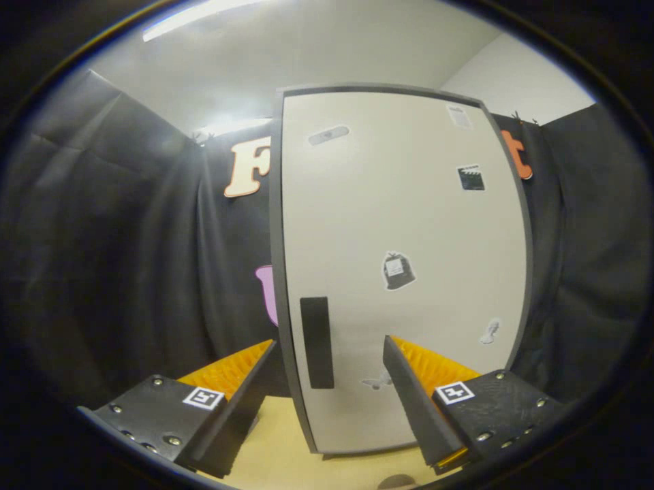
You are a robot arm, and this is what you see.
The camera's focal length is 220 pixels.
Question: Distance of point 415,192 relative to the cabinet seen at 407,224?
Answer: 5 cm

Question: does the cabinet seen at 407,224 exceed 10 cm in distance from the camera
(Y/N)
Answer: Y

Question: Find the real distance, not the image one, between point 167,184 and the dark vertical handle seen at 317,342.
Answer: 100 cm

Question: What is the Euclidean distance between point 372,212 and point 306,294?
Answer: 13 cm

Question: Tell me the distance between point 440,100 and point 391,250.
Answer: 31 cm

